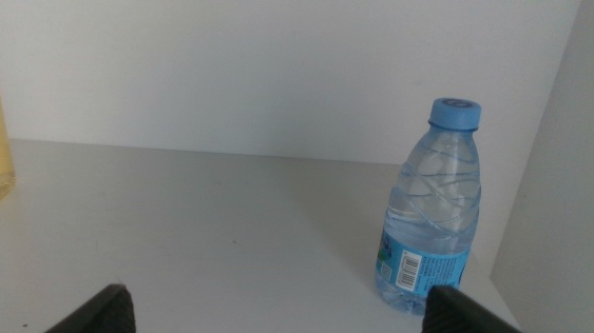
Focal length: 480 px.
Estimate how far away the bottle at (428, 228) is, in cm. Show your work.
Real size: about 16.4 cm
Opposite edges: (407, 312), (461, 99)
Apparent size = sqrt((461 - 407)^2 + (312 - 99)^2) = 220 px
Distance from the camera = focal length * real size / apparent size = 480 * 16.4 / 220 = 35.8 cm
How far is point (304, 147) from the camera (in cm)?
64.6
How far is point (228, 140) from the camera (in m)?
0.643
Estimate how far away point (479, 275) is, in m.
0.441
